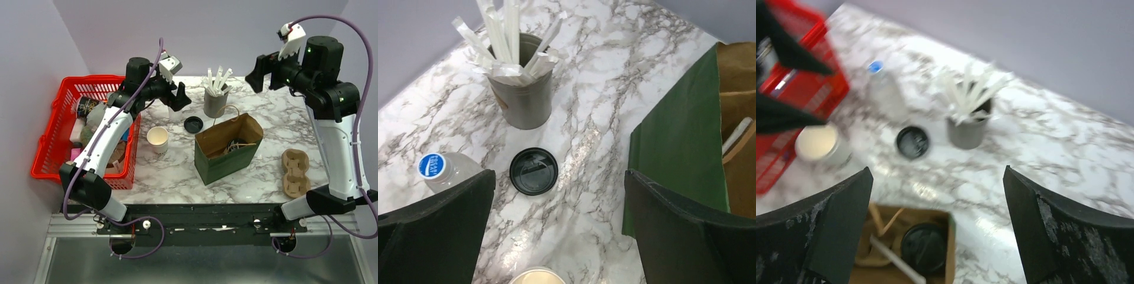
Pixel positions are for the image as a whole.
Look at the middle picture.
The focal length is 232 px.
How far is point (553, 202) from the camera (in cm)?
44.1
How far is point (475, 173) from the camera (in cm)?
30.3
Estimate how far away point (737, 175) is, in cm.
31.8
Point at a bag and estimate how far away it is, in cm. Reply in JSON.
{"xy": [679, 136], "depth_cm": 28.2}
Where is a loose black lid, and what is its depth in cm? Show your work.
Pixel: (532, 171)
Endpoints: (509, 171), (557, 171)
Size in the image = 557 - 509 = 48 px
Actual size ≈ 9.1 cm
Depth = focal length * actual size / size in the image = 232 * 9.1 / 48 = 44.0 cm
